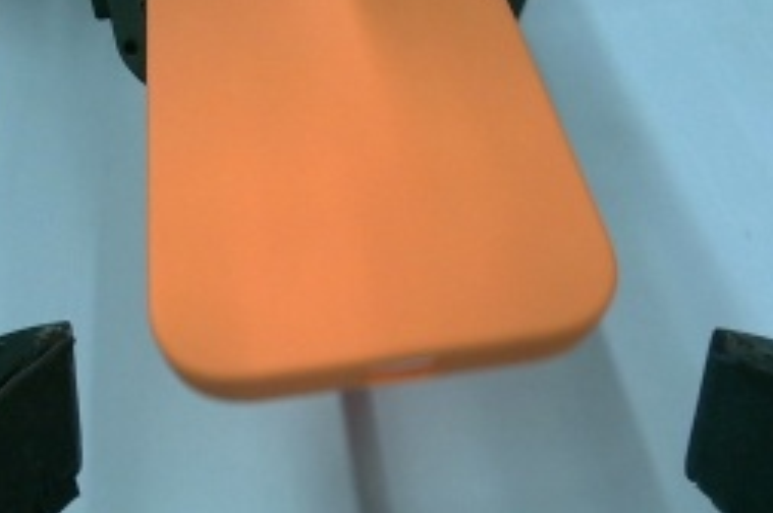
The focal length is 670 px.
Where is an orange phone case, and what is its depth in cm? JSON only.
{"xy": [383, 242], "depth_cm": 11.5}
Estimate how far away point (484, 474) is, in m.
0.180
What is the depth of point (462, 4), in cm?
14.5
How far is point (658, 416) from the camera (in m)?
0.188
